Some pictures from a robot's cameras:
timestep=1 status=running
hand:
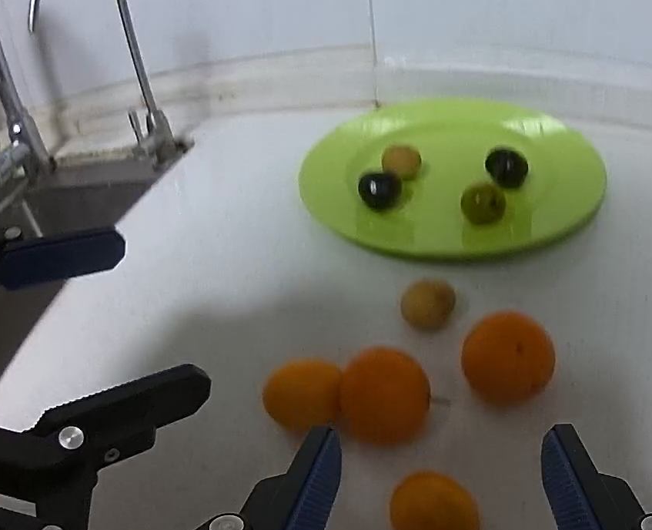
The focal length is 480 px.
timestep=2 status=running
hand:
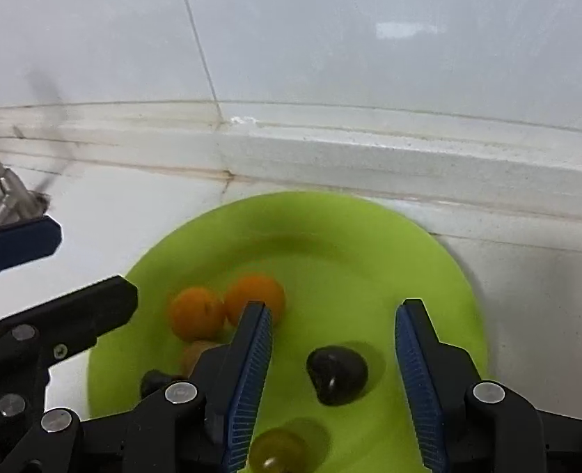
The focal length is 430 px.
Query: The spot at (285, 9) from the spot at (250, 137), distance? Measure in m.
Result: 0.101 m
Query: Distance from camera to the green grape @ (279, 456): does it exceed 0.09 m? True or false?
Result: true
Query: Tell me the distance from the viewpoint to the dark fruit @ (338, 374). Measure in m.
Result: 0.190 m
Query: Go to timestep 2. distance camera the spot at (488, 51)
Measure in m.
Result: 0.205 m
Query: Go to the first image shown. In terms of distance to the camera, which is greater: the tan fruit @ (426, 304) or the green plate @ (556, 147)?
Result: the green plate
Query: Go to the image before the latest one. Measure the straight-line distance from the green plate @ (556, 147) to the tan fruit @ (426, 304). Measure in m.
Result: 0.197 m
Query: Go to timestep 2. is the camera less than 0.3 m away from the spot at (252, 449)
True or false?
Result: true
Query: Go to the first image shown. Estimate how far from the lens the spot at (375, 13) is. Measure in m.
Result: 0.415 m
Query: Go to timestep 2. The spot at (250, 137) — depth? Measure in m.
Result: 0.306 m
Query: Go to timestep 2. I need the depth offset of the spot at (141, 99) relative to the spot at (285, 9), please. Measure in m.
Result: 0.105 m
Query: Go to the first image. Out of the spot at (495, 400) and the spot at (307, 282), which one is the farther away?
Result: the spot at (307, 282)
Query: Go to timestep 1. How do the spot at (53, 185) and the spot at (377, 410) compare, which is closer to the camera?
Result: the spot at (377, 410)
